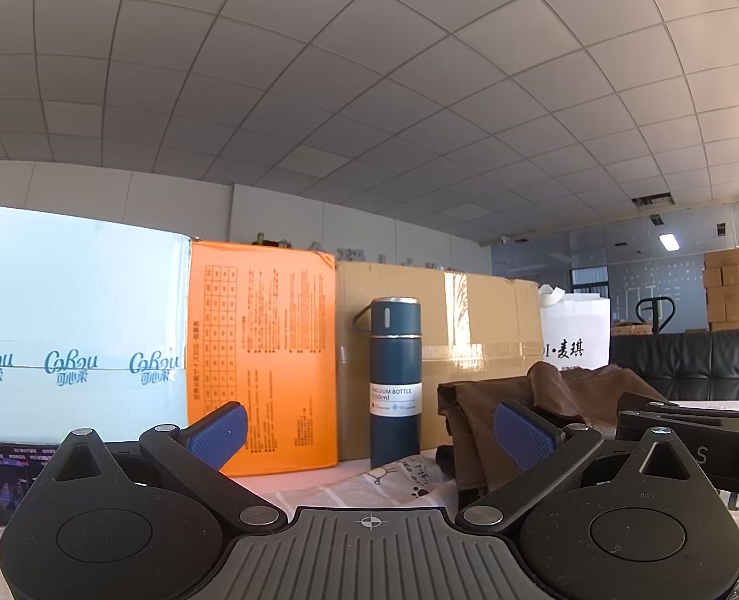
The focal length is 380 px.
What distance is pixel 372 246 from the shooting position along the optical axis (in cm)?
500.0

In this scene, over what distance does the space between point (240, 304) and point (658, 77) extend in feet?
9.90

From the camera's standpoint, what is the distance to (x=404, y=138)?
3189 mm

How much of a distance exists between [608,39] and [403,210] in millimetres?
3574

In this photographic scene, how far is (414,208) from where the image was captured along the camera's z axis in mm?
4929

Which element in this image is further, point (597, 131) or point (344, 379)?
point (597, 131)

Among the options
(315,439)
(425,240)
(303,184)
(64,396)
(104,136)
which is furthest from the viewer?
(425,240)

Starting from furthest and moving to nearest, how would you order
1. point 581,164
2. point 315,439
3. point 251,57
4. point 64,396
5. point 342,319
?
point 581,164 → point 251,57 → point 342,319 → point 315,439 → point 64,396

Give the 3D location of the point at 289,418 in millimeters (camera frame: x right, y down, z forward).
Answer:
(-101, 148, 455)

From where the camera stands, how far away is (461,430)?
34.4 cm

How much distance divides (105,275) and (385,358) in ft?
1.08

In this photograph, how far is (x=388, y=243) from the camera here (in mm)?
5156

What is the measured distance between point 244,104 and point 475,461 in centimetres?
299.8

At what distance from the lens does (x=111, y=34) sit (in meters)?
1.50

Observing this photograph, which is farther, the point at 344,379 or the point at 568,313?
the point at 568,313

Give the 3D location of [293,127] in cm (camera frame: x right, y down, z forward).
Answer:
(-64.3, -146.7, 296.8)

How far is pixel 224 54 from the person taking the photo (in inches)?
77.30

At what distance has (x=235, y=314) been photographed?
1.443ft

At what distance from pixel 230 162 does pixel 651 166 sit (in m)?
4.37

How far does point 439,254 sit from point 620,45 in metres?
4.22

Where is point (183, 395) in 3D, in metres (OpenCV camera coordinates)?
(-0.191, 0.096, 0.349)

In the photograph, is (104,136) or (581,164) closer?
(104,136)

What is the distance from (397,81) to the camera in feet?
7.79
